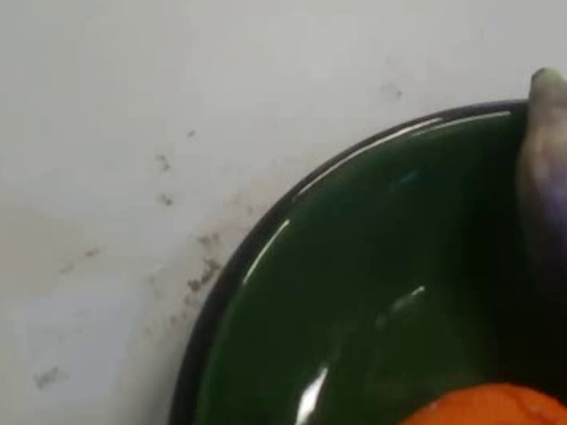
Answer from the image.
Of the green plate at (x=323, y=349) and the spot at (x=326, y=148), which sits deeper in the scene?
the spot at (x=326, y=148)

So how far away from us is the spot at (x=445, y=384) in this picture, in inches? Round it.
9 inches

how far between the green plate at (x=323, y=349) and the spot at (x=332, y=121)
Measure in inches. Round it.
3 inches

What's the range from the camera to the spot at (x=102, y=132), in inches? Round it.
11 inches

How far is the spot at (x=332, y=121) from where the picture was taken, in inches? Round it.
12 inches

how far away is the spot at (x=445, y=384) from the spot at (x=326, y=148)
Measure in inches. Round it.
3 inches

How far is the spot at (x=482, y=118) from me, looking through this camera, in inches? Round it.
10 inches

